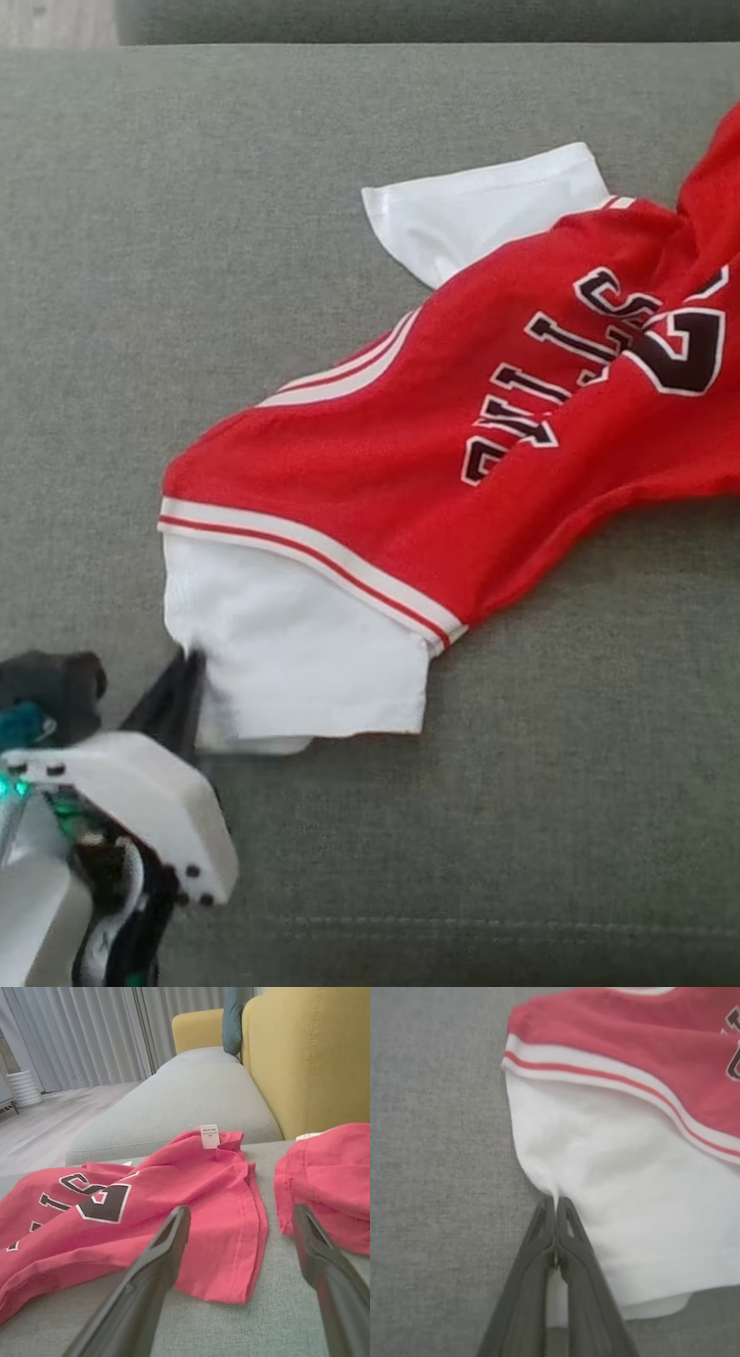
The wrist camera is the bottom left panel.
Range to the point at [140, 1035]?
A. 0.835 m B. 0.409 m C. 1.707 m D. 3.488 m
D. 3.488 m
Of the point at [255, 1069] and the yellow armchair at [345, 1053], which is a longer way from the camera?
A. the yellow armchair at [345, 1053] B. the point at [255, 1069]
B. the point at [255, 1069]
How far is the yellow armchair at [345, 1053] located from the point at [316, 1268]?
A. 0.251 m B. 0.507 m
B. 0.507 m
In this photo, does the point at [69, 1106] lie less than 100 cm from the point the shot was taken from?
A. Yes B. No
B. No
